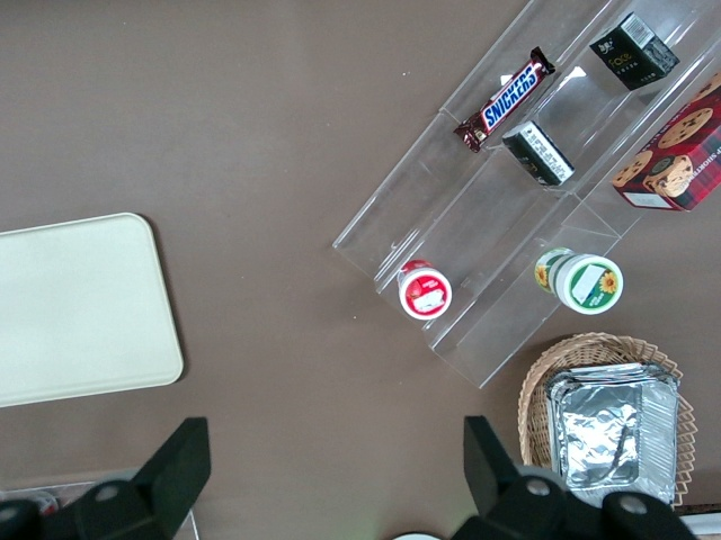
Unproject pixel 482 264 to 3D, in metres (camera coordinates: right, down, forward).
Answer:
(0.159, -0.002, 0.617)

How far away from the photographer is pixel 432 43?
567mm

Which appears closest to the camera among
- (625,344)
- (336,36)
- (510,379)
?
(336,36)

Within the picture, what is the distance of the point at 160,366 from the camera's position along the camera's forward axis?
656 millimetres

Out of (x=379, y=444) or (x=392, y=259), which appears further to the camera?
(x=379, y=444)

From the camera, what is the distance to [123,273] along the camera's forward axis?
630 mm

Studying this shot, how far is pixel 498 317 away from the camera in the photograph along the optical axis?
24.43 inches

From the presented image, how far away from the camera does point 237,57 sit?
57.5 centimetres

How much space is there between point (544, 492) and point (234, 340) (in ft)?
1.970

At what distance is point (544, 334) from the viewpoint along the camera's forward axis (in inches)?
25.20

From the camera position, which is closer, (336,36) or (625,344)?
(336,36)

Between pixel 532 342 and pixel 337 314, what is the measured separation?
28.2 cm

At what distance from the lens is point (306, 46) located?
1.868 ft

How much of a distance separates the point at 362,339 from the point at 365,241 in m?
0.141

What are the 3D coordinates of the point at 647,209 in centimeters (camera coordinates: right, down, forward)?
(36.3, -7.4, 58.4)

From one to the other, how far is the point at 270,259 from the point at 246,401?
219mm

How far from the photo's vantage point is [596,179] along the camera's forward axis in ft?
1.837

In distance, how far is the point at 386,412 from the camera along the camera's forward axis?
66.3cm

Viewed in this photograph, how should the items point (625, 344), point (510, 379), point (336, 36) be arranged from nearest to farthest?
point (336, 36), point (625, 344), point (510, 379)

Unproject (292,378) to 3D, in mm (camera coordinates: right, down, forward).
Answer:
(-110, 165, 656)

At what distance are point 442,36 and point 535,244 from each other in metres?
0.295

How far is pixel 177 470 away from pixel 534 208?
0.571 m
